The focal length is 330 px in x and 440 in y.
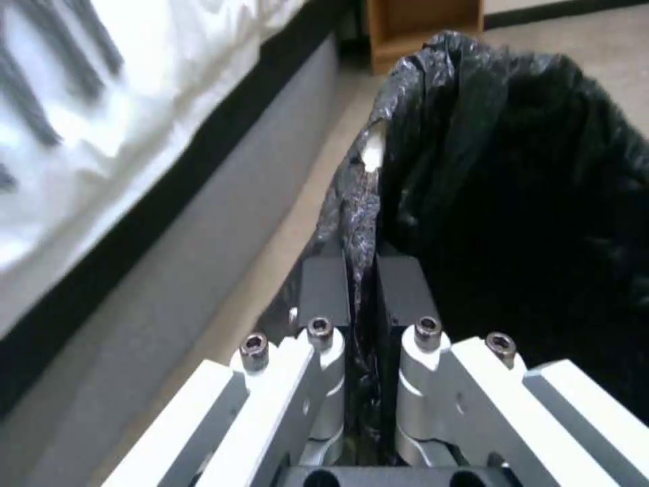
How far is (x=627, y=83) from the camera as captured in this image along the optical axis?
901 mm

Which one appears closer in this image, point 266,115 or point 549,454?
point 549,454

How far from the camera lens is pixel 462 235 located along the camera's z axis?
19.8 centimetres

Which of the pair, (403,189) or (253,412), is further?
(403,189)

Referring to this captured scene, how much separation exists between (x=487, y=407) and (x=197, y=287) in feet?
1.98

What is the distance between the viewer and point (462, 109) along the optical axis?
15.8 cm

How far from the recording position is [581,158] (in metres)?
0.18

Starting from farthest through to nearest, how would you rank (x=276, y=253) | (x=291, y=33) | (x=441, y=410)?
(x=291, y=33), (x=276, y=253), (x=441, y=410)

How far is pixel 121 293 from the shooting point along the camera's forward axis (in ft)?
1.54

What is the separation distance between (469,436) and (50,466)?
0.57 m

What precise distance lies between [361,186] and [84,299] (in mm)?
426

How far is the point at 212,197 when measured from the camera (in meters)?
0.62

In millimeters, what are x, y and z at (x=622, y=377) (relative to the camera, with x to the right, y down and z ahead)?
(182, 61, 203)

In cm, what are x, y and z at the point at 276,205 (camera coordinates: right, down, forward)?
(-12.1, -7.4, 80.5)

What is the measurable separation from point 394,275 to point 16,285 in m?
0.37

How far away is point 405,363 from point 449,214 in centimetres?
11.6

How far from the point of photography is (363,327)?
11.0 centimetres

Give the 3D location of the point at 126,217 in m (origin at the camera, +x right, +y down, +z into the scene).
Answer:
(-0.269, -0.028, 0.443)

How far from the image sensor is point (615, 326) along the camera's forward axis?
20.2cm

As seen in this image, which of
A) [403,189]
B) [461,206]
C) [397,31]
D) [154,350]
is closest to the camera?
[403,189]

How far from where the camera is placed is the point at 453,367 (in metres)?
0.08

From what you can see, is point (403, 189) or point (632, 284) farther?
point (632, 284)

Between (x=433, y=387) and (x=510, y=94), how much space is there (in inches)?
5.25
